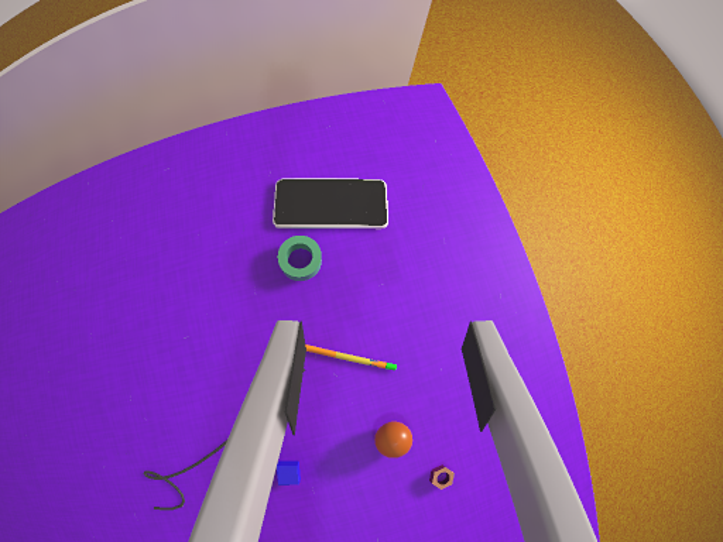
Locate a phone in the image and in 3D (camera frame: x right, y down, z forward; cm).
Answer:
(331,203), at (-3.9, -8.7, 44.5)

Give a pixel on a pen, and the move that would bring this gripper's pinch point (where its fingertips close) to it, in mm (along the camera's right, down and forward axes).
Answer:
(350,357), offset (-22, 75, 263)

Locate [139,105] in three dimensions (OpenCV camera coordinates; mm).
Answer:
(-408, -304, 498)

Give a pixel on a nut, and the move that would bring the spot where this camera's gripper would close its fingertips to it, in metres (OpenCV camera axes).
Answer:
[437,473], offset (0.080, 0.214, 0.226)

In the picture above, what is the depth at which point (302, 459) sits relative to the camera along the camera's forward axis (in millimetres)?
361

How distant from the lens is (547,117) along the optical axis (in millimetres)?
1681

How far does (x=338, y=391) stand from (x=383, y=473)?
0.378 ft

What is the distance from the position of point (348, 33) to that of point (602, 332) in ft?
5.194

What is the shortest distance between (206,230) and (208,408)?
22.7 centimetres

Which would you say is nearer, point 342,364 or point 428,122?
point 342,364

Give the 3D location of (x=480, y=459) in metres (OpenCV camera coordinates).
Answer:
(0.150, 0.237, 0.377)

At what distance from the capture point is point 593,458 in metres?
1.172

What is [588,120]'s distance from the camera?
173.6 cm

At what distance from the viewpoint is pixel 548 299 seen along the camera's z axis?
4.463 feet

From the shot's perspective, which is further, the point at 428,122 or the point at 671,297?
the point at 671,297

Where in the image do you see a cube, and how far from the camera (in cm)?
[288,473], 33.4 cm

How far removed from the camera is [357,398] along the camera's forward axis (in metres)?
0.388

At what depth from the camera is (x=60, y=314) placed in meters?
0.371

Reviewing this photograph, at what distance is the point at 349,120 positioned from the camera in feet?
1.632

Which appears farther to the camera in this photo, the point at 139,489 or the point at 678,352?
the point at 678,352

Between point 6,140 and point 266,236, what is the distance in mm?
596

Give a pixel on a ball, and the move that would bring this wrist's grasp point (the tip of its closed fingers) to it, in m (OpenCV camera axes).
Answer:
(393,439), offset (0.024, 0.154, 0.208)
